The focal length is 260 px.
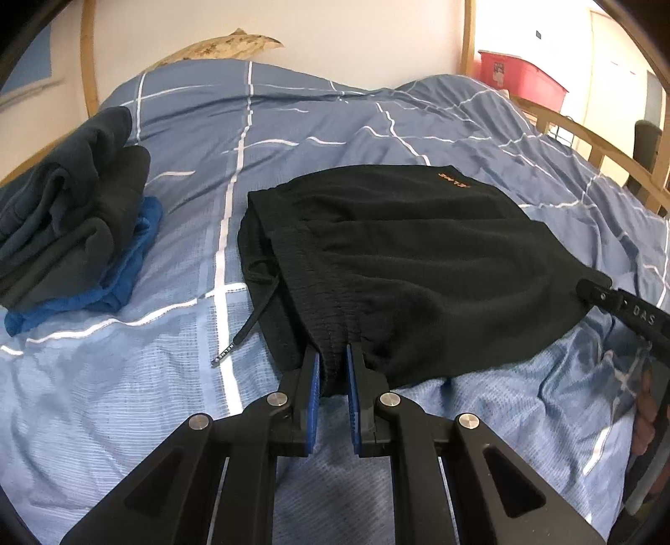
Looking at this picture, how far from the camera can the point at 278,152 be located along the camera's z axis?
1.140 feet

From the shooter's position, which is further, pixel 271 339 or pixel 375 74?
pixel 375 74

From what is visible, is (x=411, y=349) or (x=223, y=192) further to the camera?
(x=223, y=192)

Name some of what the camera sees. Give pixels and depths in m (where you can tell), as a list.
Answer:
- orange logo [453, 177]: 0.322 m
- blue garment [125, 268]: 0.173 m
- patterned pillow [225, 45]
- black pants [398, 259]: 0.177 m
- black drawstring [247, 326]: 0.151 m
- bed [335, 125]: 0.416 m

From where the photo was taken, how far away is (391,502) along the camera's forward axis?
0.078m

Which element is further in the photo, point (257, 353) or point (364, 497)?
point (257, 353)

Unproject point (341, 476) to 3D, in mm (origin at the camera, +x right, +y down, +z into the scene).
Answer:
(4, 80, 87)

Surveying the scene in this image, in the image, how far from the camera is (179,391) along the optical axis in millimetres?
121

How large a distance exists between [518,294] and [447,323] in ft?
0.279

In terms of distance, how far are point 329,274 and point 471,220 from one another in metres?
0.162

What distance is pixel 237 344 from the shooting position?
0.483 feet

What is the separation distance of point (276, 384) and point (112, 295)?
16.4 cm

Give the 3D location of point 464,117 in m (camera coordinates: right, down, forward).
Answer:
(0.421, -0.537, 0.614)

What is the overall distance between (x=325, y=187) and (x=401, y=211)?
0.083m

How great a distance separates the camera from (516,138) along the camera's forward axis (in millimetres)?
529

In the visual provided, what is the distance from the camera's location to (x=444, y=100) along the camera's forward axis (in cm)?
72.1

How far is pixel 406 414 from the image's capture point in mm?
70

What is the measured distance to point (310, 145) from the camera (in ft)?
1.211
